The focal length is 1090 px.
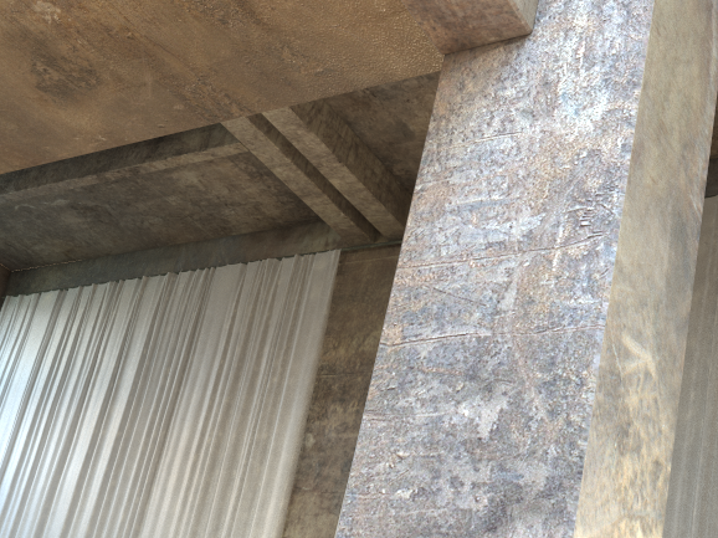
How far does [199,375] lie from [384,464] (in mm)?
13966

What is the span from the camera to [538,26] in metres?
3.57

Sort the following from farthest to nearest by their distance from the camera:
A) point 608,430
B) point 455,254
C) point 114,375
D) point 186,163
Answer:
point 114,375, point 186,163, point 455,254, point 608,430

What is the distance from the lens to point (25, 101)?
220 inches

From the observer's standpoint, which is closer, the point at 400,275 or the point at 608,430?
the point at 608,430

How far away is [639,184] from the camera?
10.3 ft

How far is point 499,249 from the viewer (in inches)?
125

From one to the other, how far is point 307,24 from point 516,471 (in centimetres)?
244

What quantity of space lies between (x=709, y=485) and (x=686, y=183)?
8.64 metres

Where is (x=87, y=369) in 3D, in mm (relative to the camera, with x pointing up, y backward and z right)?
(-1670, -18251, -4448)

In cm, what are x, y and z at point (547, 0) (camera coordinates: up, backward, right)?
(84, -361, 60)

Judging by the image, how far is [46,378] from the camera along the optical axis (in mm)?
18782

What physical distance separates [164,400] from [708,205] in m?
8.52

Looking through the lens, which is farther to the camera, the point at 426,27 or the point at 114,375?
the point at 114,375

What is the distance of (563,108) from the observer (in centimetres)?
333

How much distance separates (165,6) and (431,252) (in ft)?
6.51

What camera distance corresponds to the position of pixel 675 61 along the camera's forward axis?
11.4 ft

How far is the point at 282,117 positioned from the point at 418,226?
10.8 metres

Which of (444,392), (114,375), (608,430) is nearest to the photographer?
(608,430)

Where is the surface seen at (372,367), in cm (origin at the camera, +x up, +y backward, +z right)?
(-135, -1506, 18)

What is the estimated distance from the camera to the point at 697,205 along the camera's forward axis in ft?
11.7

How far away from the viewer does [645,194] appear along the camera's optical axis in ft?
10.4

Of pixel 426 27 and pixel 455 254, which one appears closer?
pixel 455 254
